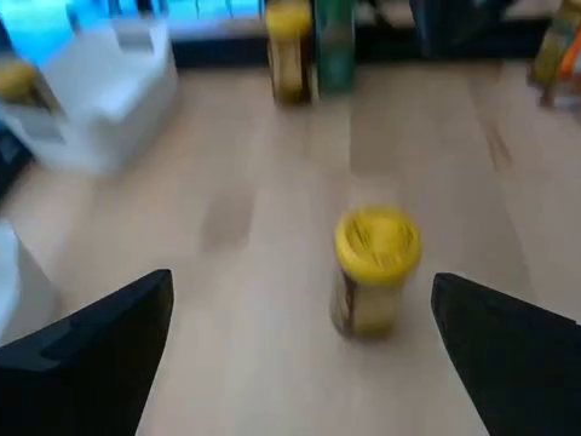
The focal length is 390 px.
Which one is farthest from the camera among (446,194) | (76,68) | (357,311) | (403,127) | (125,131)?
(76,68)

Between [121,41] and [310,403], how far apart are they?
19.23 inches

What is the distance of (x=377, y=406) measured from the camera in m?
0.27

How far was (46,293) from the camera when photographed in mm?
312

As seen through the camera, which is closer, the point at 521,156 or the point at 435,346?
the point at 435,346

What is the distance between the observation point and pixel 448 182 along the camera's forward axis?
0.39m

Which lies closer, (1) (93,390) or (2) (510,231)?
(1) (93,390)

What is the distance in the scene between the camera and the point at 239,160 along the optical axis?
0.43m

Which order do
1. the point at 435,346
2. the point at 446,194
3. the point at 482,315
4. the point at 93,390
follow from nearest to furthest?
the point at 93,390 < the point at 482,315 < the point at 435,346 < the point at 446,194

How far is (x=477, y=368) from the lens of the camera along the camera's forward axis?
9.0 centimetres

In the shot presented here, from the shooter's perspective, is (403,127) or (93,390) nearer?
(93,390)

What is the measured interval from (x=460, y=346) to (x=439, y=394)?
8.28 inches

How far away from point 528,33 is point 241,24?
1.267ft

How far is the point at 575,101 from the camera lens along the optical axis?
44.1 cm

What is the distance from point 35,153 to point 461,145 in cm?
47.4

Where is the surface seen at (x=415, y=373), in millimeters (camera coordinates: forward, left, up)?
(285, -88, -111)

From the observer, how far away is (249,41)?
1.835ft

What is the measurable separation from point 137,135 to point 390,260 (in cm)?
33.6

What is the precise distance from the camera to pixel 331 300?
31.8cm

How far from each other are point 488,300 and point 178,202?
0.35 metres

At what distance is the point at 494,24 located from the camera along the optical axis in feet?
1.74

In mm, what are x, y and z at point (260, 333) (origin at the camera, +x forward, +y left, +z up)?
(308, 24, -91)

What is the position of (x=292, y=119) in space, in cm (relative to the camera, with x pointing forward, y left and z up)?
(46.7, -0.1, 11.7)
